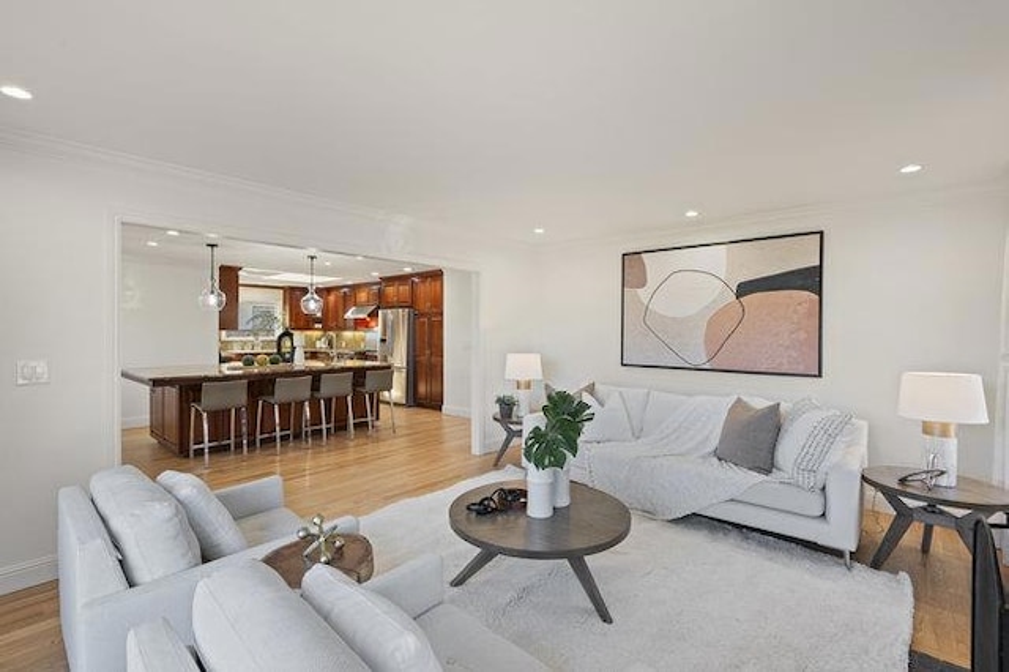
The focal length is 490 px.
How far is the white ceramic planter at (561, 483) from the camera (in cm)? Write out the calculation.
Endpoints: (565, 463), (565, 507)
True size ≈ 24.4 cm
Size in pixels = 507 - 463 = 44 px
Depth = focal length · true size / size in pixels = 490 · 24.4 / 44 = 271.7 cm
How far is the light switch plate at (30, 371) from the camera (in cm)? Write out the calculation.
Endpoints: (15, 374), (49, 374)
True size ≈ 19.4 cm
Size in pixels = 49 - 15 = 34 px
Depth = focal length · true size / size in pixels = 490 · 19.4 / 34 = 279.6 cm
